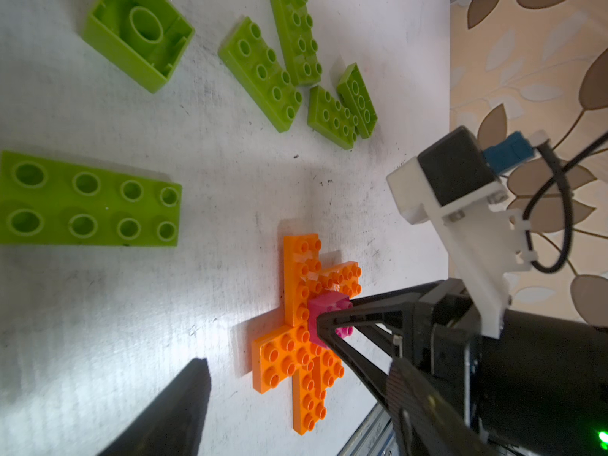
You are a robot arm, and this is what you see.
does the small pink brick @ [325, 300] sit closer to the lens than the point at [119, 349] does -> no
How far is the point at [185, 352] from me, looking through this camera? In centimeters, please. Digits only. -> 14.5
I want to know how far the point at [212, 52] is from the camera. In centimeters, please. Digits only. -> 15.3
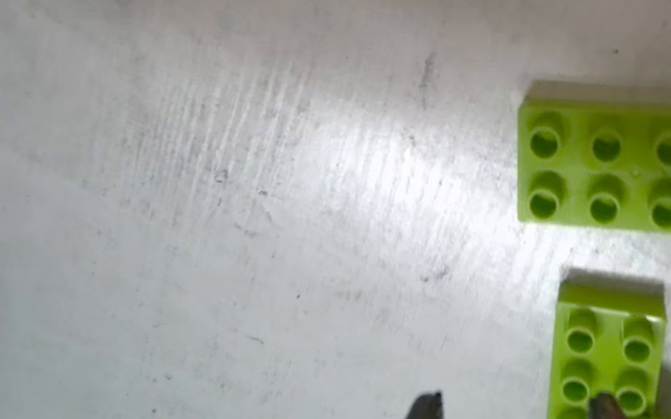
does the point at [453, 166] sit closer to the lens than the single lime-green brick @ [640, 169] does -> no
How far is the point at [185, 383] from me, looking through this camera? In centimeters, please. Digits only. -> 24.1
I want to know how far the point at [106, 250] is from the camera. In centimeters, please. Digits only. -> 23.2
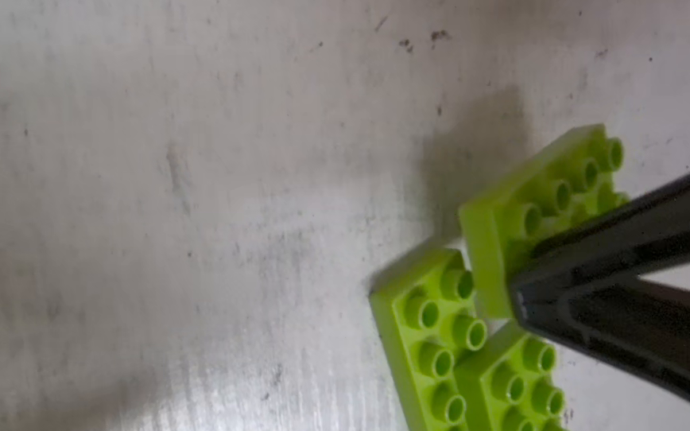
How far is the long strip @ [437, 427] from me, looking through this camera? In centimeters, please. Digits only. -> 17.1
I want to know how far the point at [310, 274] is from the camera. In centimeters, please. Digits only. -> 14.9
